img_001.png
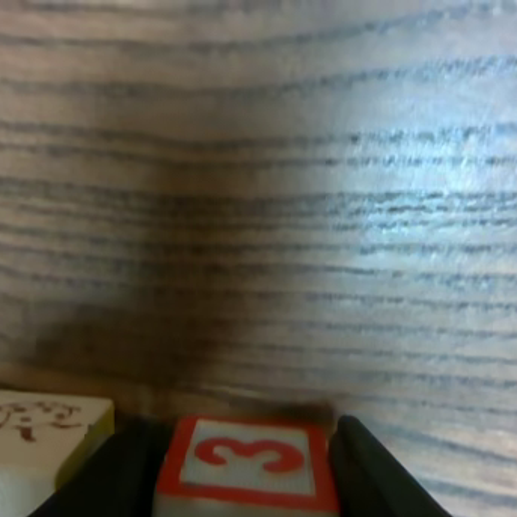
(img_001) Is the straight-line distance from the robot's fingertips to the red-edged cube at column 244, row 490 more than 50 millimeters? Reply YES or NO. NO
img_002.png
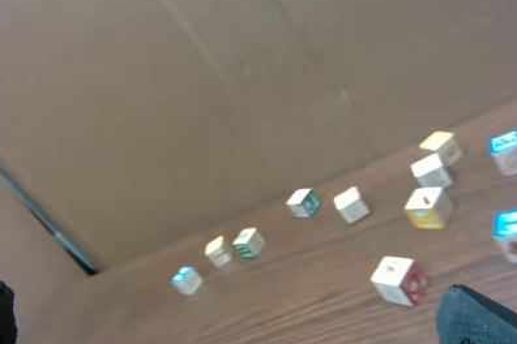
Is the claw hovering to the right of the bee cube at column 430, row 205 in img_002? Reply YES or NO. NO
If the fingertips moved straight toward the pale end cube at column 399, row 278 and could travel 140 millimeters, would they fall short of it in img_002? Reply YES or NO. YES
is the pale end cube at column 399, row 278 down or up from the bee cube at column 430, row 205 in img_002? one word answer Down
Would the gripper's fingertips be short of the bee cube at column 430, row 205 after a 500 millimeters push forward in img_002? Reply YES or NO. NO
